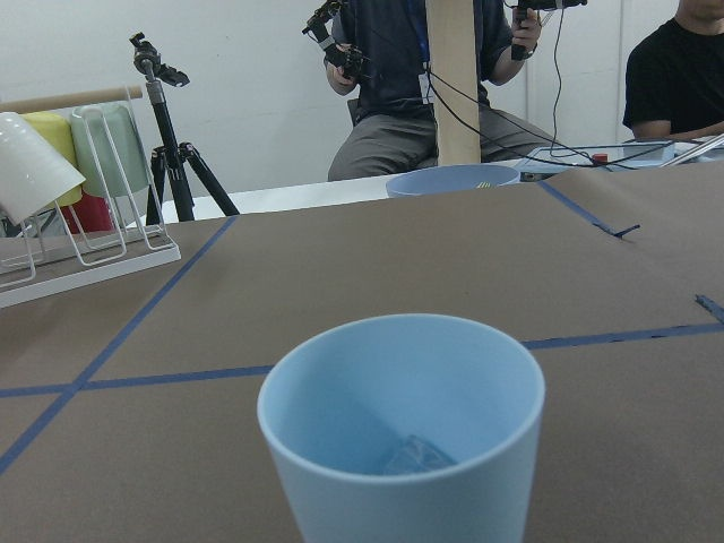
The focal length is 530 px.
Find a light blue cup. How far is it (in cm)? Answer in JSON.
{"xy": [448, 381], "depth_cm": 17.8}
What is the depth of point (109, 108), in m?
0.532
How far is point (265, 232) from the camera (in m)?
0.610
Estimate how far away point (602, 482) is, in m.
0.211
